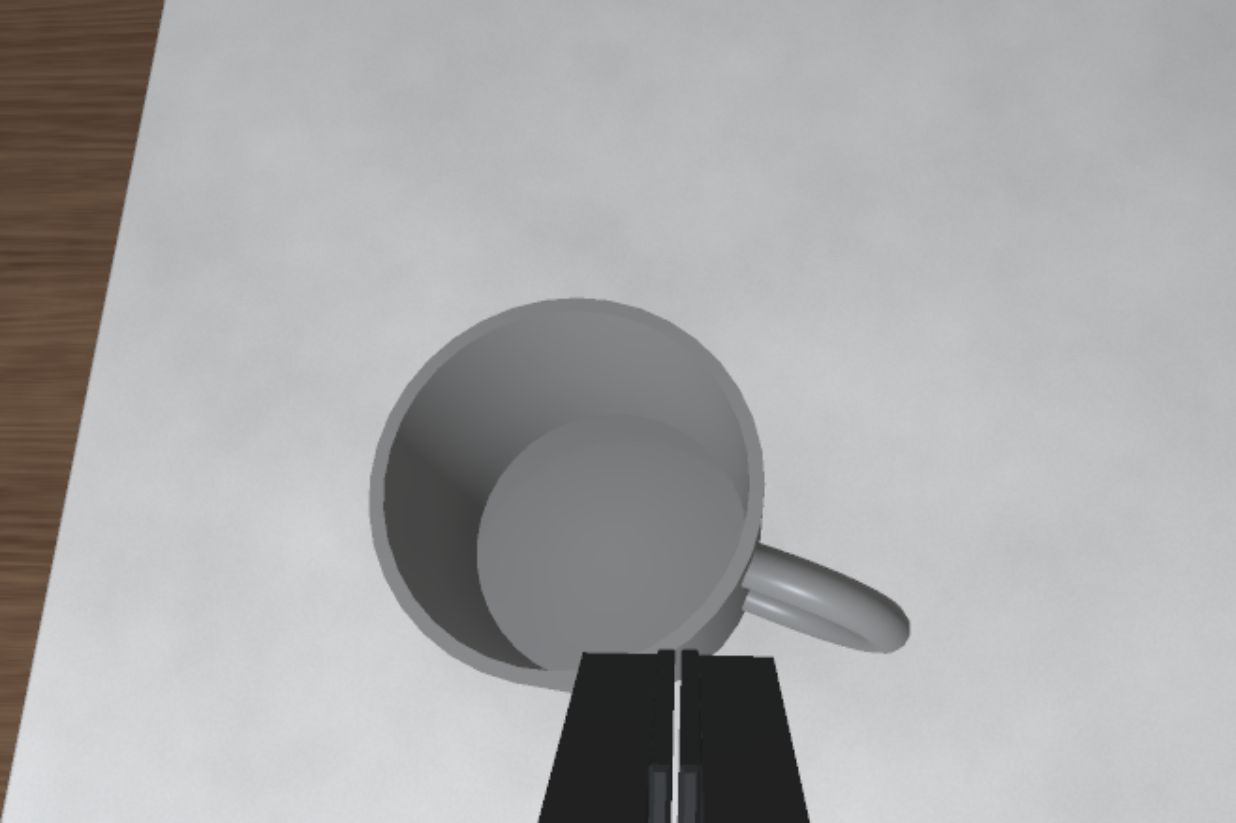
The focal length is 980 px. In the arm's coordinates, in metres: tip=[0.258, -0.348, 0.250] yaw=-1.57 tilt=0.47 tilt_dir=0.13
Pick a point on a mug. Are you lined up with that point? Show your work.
Mug: pixel (590, 502)
Where the gripper would land: (715, 730)
Gap right in the picture ~ -0.035 m
Gap up in the picture ~ 0.059 m
Picture right, in the arm's axes = (cos(yaw), sin(yaw)) = (cos(-1.57), sin(-1.57)) = (0.001, -1.000)
Picture up, in the arm's axes = (-sin(yaw), cos(yaw)) = (1.000, 0.001)
Move = gap right * picture right + gap up * picture up = -0.035 * (0.001, -1.000) + 0.059 * (1.000, 0.001) = (0.059, 0.035) m
New position = tip + move = (0.258, -0.348) + (0.059, 0.035) = (0.317, -0.313) m
Length of the move = sqrt(0.059**2 + 0.035**2) = 0.069 m
Lined up (within 0.02 m)? 0.069 >= 0.02, so no
